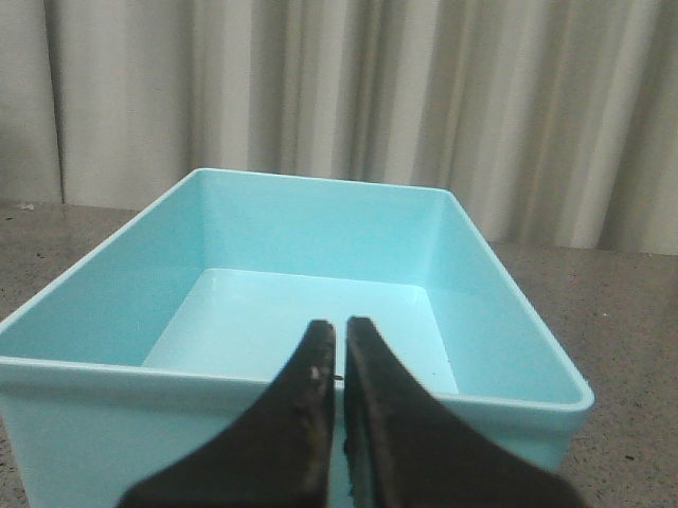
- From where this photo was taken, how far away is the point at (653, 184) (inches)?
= 26.4
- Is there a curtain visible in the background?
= Yes, there is.
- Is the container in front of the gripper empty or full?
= The container appears to be empty.
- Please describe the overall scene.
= A light turquoise, open-topped rectangular container rests on a brownish, speckled surface. Pale grey, curtain-like folds hang behind it. Dark, blurred gripper fingers extend into view from the bottom of the image.
